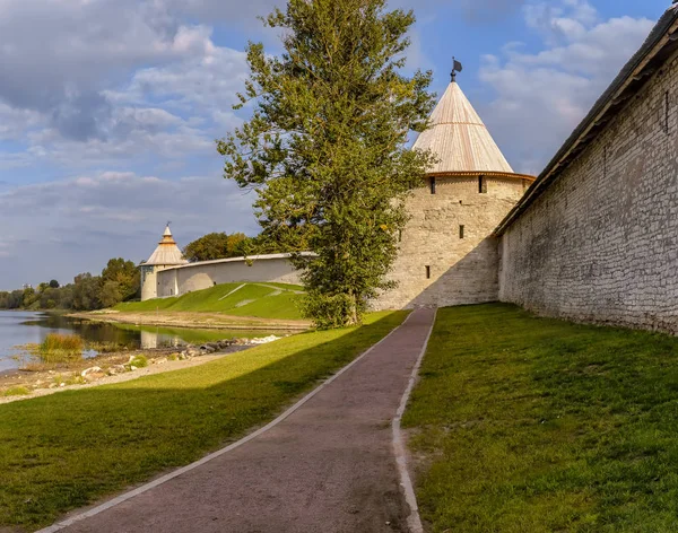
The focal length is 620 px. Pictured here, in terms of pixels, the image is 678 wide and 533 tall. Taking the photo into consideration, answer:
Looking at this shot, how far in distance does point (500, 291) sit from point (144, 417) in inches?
1245

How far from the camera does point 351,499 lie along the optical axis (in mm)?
5719

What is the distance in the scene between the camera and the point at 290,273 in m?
69.9

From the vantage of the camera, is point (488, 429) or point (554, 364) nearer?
point (488, 429)

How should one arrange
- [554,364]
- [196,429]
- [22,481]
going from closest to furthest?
[22,481] < [196,429] < [554,364]

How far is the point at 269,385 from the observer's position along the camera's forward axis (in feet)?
40.5

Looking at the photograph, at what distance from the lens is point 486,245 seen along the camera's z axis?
39812 mm

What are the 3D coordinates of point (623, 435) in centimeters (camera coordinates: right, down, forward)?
(276, 164, 604)

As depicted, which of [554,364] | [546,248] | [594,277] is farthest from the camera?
[546,248]

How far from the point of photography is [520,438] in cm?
684

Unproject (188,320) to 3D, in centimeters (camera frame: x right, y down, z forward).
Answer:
(-1435, 511, 5916)

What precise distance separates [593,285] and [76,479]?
13187 millimetres

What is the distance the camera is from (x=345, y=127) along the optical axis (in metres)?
24.4

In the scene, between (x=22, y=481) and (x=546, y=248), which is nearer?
(x=22, y=481)

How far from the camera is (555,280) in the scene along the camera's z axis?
20.7 meters

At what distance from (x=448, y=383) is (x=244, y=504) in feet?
19.9

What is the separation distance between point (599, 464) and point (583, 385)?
313cm

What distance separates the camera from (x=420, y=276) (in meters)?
40.0

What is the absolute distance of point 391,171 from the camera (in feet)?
85.1

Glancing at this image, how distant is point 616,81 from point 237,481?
12.4m

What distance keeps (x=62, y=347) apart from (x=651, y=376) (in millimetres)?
31867

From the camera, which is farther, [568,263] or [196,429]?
[568,263]

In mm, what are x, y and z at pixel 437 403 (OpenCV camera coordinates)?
(1510, 2097, 9500)
